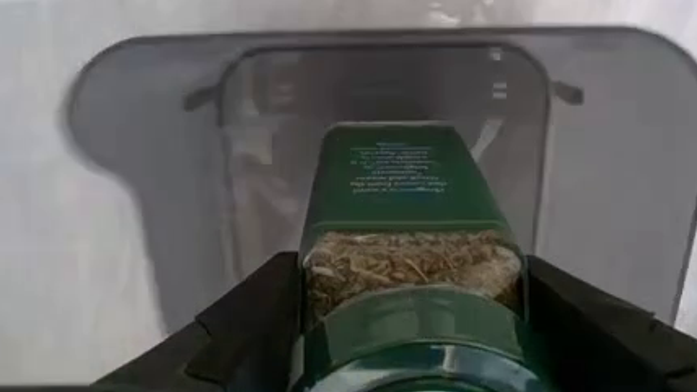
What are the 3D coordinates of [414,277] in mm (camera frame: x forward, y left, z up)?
(90, -11, -14)

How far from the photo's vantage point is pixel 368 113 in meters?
0.19

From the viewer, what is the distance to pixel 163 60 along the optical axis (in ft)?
0.61

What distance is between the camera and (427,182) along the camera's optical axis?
0.11 metres

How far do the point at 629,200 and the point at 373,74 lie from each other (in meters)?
0.11

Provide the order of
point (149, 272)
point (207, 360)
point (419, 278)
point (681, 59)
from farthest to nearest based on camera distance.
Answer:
1. point (149, 272)
2. point (681, 59)
3. point (419, 278)
4. point (207, 360)

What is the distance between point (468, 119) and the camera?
0.19m

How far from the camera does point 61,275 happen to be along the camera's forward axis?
0.22 metres

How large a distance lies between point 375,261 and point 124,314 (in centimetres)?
17.3

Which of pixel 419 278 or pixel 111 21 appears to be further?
pixel 111 21

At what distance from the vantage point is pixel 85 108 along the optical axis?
194 millimetres

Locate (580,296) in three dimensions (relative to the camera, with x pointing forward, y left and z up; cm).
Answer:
(8.4, -3.7, -1.6)

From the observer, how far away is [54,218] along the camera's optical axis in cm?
21.1

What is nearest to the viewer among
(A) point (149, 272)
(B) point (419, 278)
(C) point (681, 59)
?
(B) point (419, 278)

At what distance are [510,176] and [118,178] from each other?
0.488 ft

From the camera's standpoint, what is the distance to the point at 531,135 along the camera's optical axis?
0.19 metres

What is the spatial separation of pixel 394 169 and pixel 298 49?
8.1cm

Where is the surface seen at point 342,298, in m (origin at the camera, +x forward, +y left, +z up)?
(0.090, 0.001, -0.017)

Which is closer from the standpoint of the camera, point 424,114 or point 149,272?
point 424,114

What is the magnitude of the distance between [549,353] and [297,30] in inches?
5.30

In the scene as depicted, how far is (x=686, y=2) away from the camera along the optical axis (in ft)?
0.56

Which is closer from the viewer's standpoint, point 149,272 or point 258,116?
point 258,116

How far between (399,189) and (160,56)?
11.8 cm
